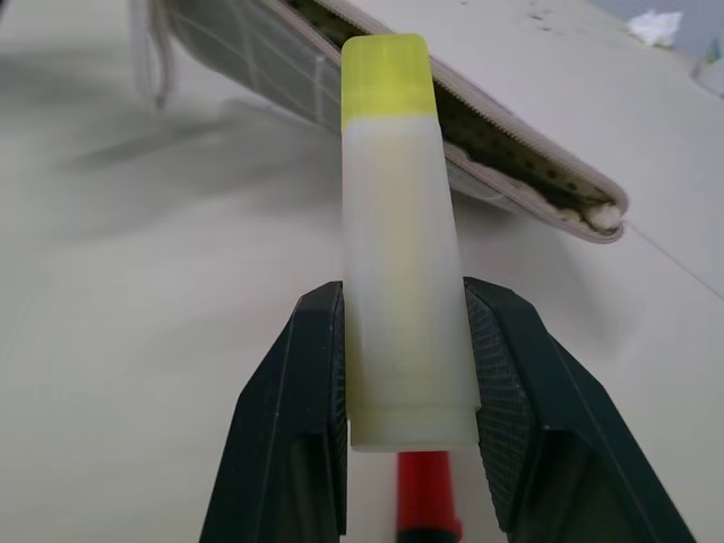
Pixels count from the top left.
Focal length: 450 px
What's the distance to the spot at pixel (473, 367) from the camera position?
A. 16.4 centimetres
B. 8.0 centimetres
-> B.
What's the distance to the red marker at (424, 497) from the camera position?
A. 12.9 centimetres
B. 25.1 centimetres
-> A.
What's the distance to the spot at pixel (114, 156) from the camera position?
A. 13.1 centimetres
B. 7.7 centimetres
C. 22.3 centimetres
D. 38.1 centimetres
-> C.
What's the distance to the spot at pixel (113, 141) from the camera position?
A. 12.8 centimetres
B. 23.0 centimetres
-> B.
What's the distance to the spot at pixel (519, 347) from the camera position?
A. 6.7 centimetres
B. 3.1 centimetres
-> A.
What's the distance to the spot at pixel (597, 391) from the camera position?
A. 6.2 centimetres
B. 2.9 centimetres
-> A.
